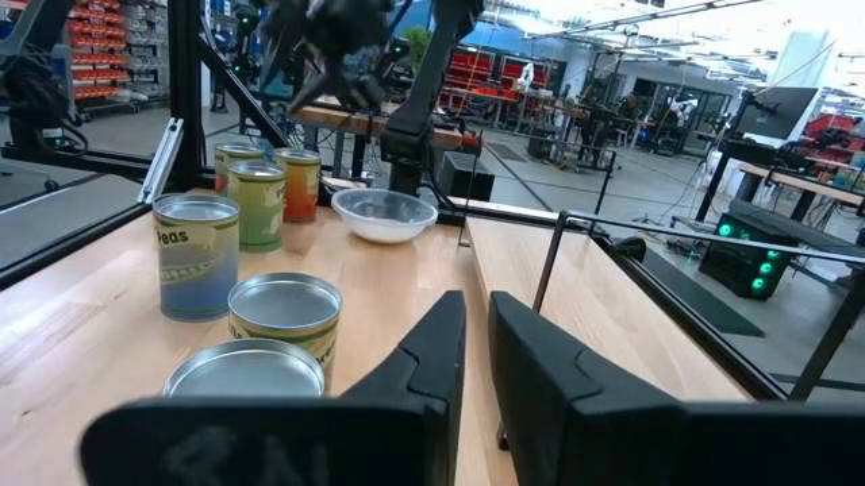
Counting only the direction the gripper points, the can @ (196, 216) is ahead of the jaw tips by 25.2 cm.
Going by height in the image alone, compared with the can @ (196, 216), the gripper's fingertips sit lower.
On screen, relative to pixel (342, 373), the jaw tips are higher.
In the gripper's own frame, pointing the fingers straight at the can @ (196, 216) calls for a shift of 20.9 cm to the left and 5.1 cm down.
